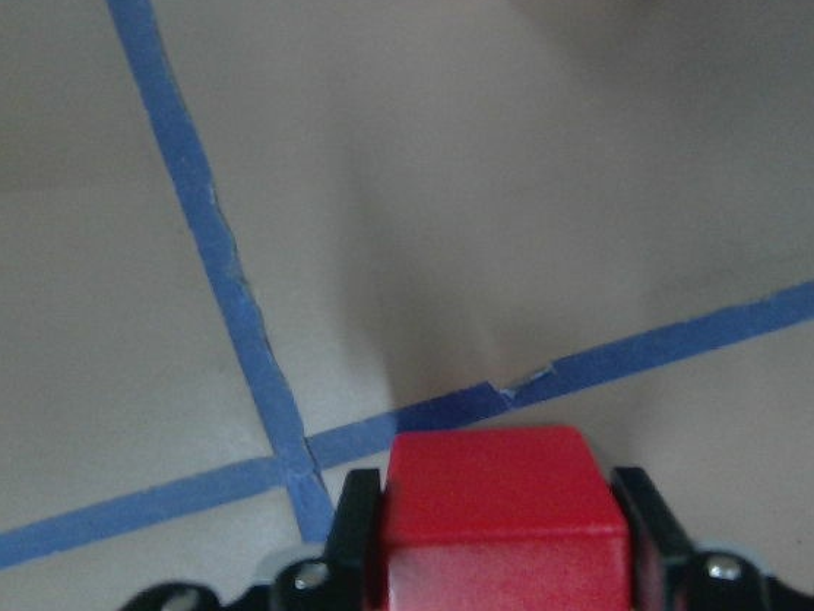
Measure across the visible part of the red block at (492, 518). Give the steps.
Actual size ~ 4.6 cm
Edge pixels: (383, 518), (623, 518)
Size in the image = 623 - 383 = 240 px
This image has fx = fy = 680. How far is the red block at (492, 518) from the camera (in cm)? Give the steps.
Distance = focal length * actual size / size in the image = 680 * 4.6 / 240 = 13.0 cm
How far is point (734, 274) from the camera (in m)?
0.170
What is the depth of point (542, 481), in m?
0.145
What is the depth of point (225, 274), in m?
0.170
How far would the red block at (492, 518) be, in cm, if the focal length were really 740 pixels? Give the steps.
Distance = focal length * actual size / size in the image = 740 * 4.6 / 240 = 14.2 cm
